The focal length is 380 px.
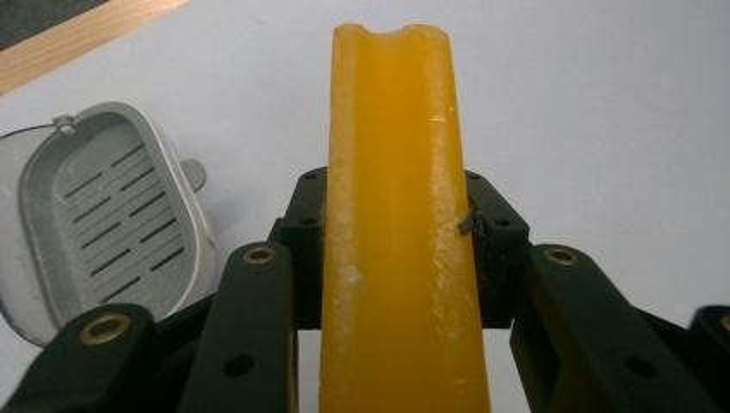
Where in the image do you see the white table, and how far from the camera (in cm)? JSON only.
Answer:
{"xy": [601, 104], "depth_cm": 27.5}

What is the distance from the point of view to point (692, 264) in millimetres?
238

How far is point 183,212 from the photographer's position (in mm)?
178

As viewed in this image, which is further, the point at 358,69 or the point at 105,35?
the point at 105,35

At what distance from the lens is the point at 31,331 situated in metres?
0.16

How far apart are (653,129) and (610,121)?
0.03m

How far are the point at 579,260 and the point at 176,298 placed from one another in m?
0.17

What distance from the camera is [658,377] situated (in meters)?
0.05

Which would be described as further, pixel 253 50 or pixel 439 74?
pixel 253 50

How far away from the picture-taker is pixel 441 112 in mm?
91

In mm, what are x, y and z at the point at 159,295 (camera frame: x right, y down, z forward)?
(-101, 43, 181)

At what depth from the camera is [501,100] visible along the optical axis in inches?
10.76

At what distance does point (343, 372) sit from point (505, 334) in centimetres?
17.6

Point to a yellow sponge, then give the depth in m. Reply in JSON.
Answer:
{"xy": [396, 214], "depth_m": 0.081}

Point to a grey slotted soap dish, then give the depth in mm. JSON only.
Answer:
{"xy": [104, 224], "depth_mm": 198}

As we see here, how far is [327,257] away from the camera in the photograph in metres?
0.08

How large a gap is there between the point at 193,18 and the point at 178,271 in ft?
0.69

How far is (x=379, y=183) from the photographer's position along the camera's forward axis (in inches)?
3.27

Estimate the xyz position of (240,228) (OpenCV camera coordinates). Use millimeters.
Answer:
(-78, 13, 232)

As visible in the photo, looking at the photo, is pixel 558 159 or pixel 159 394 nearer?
pixel 159 394
